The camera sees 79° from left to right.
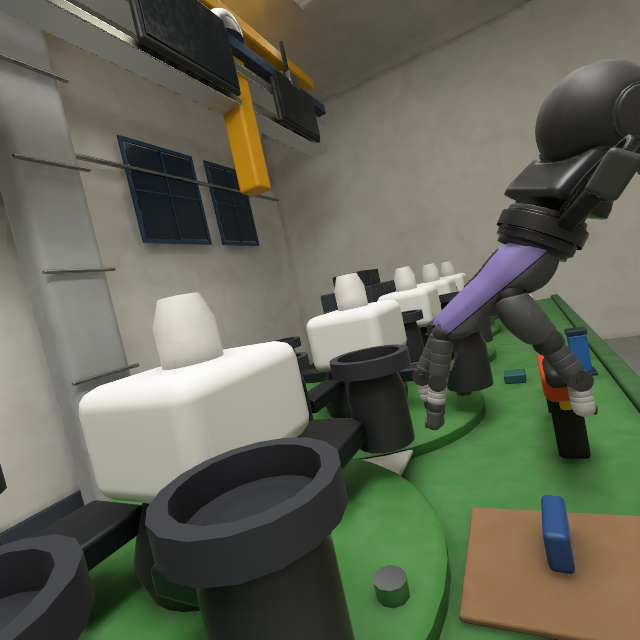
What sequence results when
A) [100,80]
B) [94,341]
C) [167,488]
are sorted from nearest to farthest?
[167,488], [94,341], [100,80]

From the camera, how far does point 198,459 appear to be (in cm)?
42.9

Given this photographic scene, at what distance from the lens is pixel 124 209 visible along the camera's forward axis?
12.650 ft

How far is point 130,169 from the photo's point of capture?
387.4 cm

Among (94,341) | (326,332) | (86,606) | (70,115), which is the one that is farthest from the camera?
(70,115)

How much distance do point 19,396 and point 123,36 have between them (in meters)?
2.514

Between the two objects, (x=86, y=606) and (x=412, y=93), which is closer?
(x=86, y=606)

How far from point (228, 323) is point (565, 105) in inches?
190.67

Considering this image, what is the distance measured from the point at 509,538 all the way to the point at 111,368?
3.121 m

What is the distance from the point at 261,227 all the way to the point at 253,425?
223.91 inches

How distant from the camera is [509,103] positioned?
15.547ft

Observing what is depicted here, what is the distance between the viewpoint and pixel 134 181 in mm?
3912

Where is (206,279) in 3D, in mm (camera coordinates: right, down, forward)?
(-1390, -496, 4702)

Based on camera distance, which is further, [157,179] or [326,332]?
[157,179]

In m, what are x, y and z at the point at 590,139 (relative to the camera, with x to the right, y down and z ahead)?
(0.188, -0.126, 0.267)

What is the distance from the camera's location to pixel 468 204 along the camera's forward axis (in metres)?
5.120

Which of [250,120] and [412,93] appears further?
[412,93]

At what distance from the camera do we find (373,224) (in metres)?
5.745

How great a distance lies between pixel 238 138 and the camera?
307.4 centimetres

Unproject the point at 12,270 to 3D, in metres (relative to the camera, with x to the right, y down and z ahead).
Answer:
(-2.339, -0.376, 2.920)

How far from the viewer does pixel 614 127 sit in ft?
0.847

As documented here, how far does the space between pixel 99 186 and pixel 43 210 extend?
1.032 m

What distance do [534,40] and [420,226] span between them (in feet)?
8.002
